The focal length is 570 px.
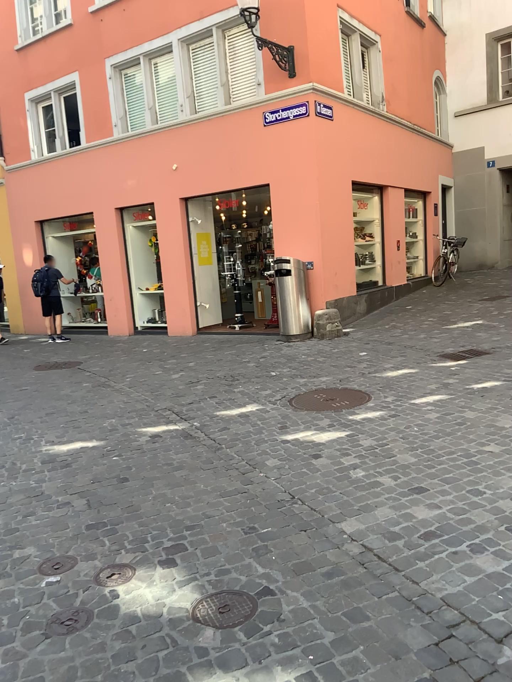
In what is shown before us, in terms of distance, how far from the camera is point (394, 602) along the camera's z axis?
2.17m

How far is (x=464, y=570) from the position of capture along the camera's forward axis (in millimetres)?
2328

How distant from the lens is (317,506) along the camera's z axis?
3064mm

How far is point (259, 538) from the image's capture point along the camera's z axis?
9.05 feet

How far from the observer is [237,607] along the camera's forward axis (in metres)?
2.20

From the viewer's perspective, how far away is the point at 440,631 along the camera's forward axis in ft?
6.52

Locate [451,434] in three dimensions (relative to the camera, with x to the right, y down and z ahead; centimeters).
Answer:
(132, 65, 390)

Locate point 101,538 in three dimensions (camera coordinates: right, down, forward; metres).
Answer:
(-0.77, 0.99, 2.84)

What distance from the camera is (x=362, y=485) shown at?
3.27m

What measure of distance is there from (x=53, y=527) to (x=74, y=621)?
2.96 feet

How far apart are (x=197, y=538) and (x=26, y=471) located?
5.61 feet

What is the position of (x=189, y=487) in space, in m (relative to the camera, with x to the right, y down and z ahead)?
(-0.41, 0.90, 3.45)

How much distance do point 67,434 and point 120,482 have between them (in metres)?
1.39

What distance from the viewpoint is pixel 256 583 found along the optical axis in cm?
236

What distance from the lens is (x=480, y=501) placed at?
2.88 m

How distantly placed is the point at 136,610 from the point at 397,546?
117 centimetres
